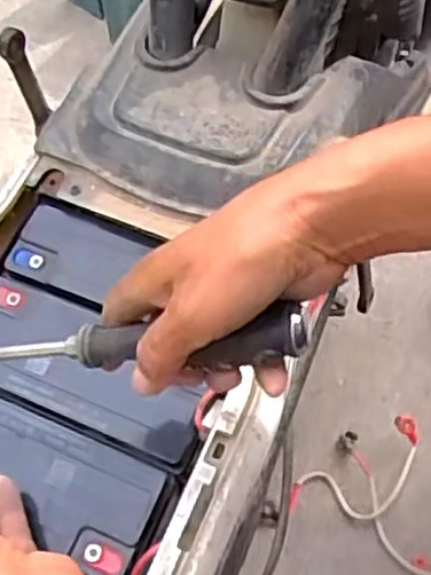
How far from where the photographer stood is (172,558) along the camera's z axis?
0.450 meters

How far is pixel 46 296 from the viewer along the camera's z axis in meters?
0.541

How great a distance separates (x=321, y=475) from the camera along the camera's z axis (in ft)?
2.563

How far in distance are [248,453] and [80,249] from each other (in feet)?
0.616

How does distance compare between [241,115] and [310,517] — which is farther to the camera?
[310,517]

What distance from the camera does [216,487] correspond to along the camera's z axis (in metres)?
0.473

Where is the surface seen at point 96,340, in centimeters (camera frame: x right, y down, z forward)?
(-5.9, 2.6, 38.8)

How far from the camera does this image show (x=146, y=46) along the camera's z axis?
0.569m

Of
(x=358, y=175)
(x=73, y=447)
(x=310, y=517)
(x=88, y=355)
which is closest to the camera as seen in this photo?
(x=358, y=175)

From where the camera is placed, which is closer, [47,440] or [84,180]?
[47,440]

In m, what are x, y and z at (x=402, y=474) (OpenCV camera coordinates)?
(0.186, 0.185, 0.778)

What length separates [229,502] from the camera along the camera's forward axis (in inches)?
18.67

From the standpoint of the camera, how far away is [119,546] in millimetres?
471

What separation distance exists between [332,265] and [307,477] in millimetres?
490

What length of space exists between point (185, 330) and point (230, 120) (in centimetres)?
25.3

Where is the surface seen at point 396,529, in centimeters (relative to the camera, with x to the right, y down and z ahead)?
(17.1, 22.8, 74.7)

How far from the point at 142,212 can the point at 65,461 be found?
173 millimetres

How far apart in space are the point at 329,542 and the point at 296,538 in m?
0.032

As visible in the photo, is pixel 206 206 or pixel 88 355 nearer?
pixel 88 355

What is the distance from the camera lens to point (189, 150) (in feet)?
1.752

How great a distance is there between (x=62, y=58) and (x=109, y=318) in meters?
0.752

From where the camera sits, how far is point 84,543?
1.554 feet

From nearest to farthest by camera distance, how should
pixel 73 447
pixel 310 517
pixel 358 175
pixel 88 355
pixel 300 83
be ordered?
pixel 358 175, pixel 88 355, pixel 73 447, pixel 300 83, pixel 310 517
